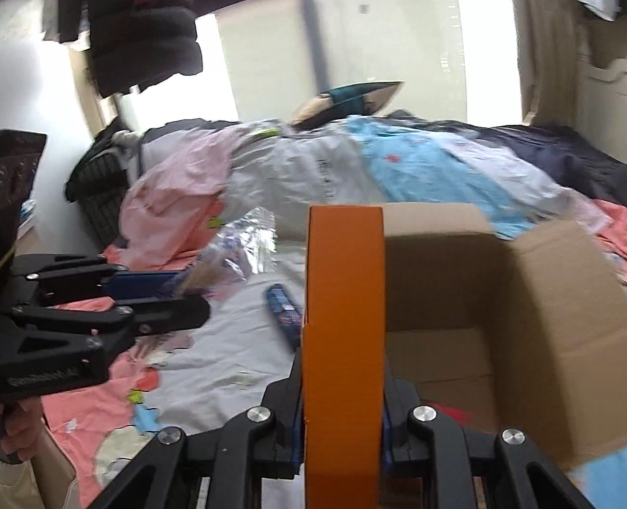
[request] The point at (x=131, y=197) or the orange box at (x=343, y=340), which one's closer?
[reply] the orange box at (x=343, y=340)
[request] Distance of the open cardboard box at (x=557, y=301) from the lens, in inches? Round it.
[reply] 7 inches
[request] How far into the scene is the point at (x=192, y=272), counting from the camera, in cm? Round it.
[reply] 14 centimetres
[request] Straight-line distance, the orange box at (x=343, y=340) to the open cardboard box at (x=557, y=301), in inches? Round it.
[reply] 9 inches
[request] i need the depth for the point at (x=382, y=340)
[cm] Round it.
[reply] 8 centimetres
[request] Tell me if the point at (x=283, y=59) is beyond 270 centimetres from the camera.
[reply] no
